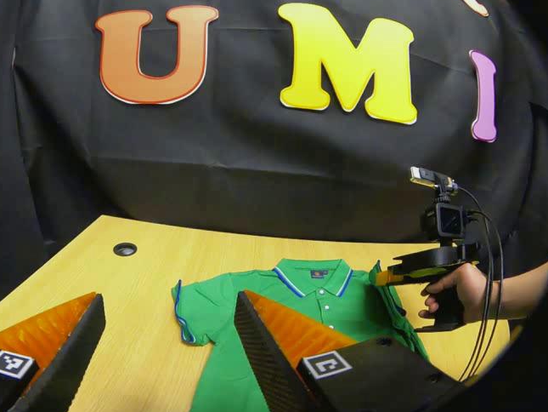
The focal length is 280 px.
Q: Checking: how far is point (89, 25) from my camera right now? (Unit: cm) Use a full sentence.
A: From the viewpoint of this photo, point (89, 25) is 19.7 centimeters away.
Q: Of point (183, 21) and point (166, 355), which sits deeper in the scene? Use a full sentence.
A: In terms of distance to the camera, between point (183, 21) and point (166, 355) the larger belongs to point (183, 21).
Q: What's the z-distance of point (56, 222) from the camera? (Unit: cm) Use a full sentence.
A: The photo places point (56, 222) at a depth of 28.3 centimeters.
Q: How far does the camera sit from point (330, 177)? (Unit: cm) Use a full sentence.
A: In this image, the depth of point (330, 177) is roughly 30.3 centimeters.
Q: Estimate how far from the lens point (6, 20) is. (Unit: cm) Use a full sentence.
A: The photo places point (6, 20) at a depth of 12.8 centimeters.
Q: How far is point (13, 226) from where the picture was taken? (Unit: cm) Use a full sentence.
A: Looking through the camera, point (13, 226) is about 22.4 centimeters away.
